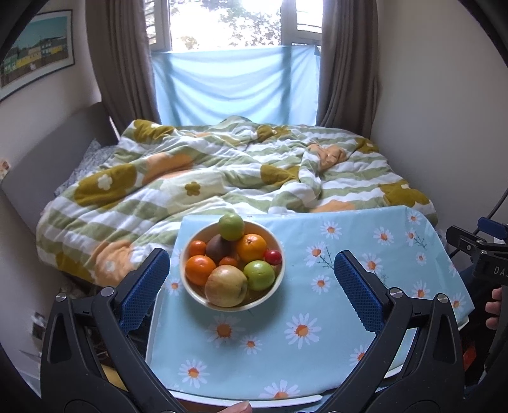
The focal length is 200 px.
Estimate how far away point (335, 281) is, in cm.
33.4
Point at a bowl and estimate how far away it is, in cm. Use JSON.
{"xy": [187, 286], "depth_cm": 30.4}
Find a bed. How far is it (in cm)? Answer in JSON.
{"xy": [222, 171], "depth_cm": 84.5}
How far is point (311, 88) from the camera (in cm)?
137.3
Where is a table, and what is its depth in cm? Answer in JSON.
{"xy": [317, 317], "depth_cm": 28.3}
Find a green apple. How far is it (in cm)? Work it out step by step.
Pixel: (231, 226)
Endpoints: (231, 213), (231, 241)
Size in the image = 241 - 213 = 28 px
True size ~ 5.3 cm
Distance from the camera = focal length * true size / size in the image = 200 * 5.3 / 28 = 37.9 cm
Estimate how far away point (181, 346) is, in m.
0.243
